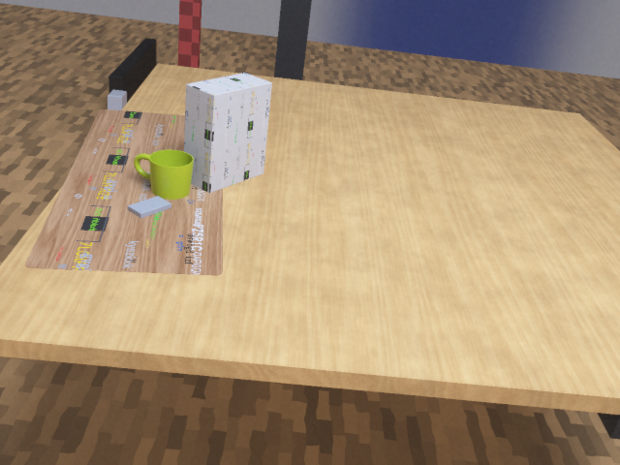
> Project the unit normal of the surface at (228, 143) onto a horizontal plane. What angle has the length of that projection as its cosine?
0°
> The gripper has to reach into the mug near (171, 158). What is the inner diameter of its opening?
7 cm
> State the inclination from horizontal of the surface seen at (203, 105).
90°
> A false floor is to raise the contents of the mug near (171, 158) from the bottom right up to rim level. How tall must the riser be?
6 cm
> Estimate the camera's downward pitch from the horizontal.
29°
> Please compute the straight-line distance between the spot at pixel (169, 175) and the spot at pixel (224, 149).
11 cm
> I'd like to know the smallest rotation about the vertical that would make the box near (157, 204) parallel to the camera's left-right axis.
50°
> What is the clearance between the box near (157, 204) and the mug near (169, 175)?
1 cm
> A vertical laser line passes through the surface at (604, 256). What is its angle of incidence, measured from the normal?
0°
